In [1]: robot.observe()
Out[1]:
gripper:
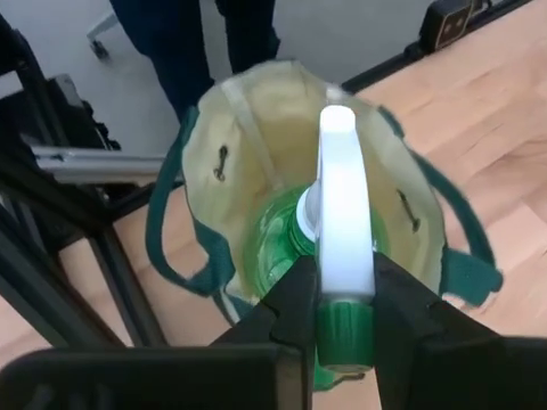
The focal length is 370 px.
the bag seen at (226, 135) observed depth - 10.6 in
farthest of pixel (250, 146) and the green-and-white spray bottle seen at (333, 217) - pixel (250, 146)
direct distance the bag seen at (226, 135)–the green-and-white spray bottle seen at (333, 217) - 7.2 in
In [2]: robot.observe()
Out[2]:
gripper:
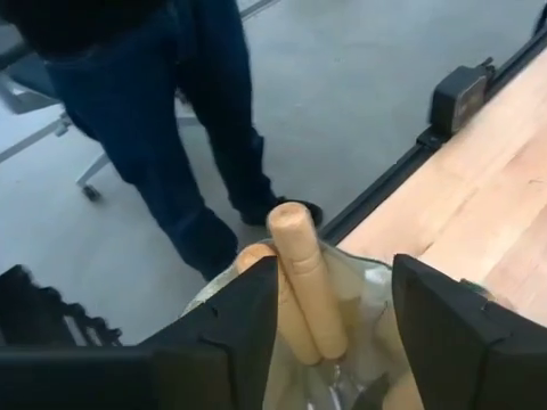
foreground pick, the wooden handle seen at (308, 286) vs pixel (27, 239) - the wooden handle seen at (308, 286)
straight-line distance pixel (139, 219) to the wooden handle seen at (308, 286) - 55.0 in
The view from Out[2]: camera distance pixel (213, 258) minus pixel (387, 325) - 37.1 in
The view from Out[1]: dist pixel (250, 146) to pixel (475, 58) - 12.5 in
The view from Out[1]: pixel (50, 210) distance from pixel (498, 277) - 11.9 in
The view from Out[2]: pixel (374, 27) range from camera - 75.0 in
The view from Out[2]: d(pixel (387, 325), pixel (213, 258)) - 38.2 in
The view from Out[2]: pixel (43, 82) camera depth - 46.3 in
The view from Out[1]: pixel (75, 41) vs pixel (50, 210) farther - pixel (75, 41)
